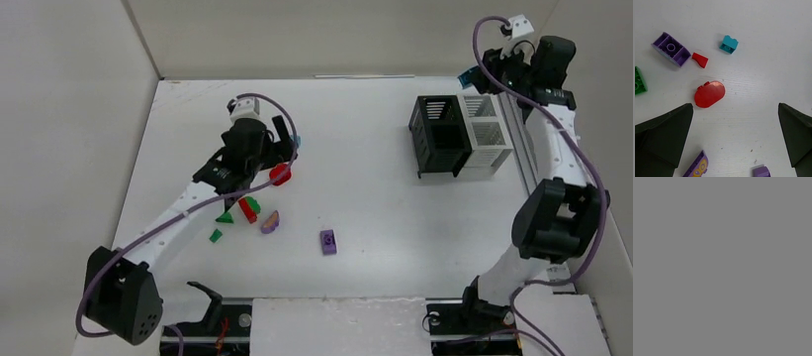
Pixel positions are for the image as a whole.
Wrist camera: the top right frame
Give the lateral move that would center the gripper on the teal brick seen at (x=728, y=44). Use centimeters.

From here, 1.7 cm to the left.

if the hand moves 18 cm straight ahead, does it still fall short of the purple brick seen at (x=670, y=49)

No.

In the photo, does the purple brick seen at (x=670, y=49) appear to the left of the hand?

Yes.

